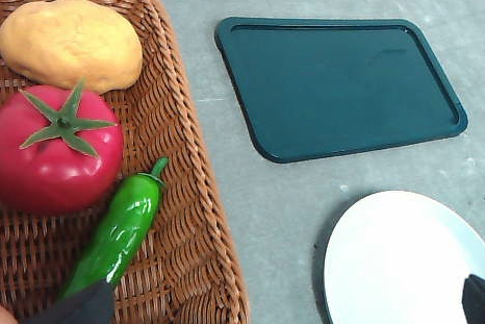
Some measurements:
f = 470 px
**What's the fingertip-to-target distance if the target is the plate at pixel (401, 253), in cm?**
31.8 centimetres

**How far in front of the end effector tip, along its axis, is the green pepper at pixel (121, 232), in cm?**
16.4 centimetres

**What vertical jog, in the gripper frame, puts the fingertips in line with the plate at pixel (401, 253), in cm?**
14.1 centimetres down

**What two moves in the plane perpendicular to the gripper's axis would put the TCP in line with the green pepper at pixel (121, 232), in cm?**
10.8 centimetres to the left, 6.7 centimetres down

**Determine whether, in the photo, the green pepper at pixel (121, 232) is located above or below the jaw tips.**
above

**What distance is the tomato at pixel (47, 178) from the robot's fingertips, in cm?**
20.7 centimetres

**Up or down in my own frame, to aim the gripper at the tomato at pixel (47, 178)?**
down

